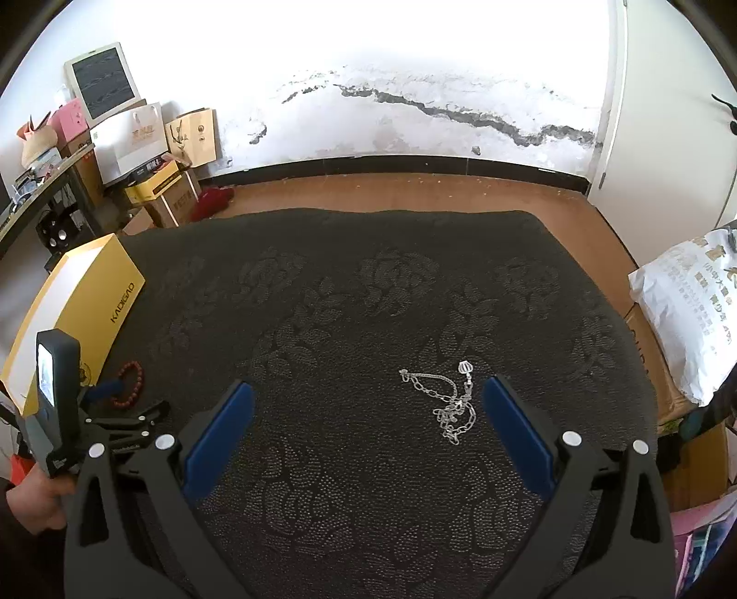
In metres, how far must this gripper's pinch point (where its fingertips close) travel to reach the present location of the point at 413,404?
0.11

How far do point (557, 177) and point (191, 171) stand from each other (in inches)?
83.48

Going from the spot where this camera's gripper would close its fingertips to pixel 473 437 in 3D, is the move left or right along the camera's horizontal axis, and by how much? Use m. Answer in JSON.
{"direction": "right", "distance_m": 0.082}

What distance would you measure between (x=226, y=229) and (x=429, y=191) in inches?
43.37

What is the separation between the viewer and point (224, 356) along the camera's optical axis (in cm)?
26.7

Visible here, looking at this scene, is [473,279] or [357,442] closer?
[357,442]

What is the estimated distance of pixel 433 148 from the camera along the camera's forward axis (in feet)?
4.31

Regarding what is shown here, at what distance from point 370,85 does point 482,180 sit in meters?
0.78

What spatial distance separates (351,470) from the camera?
0.19 m

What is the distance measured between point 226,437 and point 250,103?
5.489 feet

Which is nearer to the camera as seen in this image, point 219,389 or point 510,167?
point 219,389

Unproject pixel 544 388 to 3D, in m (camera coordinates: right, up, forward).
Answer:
(0.160, -0.079, 0.215)

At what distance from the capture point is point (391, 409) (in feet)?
0.73

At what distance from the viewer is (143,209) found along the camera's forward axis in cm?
101.4

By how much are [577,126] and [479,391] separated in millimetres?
1666

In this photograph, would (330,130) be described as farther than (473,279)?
Yes

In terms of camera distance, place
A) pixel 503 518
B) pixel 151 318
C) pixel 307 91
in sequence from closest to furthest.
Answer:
pixel 503 518 < pixel 151 318 < pixel 307 91

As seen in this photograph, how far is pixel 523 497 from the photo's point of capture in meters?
0.16

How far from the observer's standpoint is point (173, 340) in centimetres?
28.4

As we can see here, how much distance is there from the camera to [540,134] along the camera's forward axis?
111.4 centimetres

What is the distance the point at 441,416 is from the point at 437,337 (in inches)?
3.09

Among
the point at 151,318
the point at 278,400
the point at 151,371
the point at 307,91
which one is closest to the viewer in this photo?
the point at 278,400

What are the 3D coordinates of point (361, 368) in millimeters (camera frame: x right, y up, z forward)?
(-8, -60, 250)

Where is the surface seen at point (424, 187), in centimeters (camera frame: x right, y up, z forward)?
(27.1, 57.8, 132.6)

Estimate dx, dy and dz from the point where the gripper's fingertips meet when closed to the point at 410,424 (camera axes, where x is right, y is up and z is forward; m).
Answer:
(0.031, -0.063, 0.084)

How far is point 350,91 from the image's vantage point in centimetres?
111.6

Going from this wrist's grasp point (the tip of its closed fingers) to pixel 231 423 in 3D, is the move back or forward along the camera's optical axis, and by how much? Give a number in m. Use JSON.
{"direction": "back", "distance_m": 0.044}
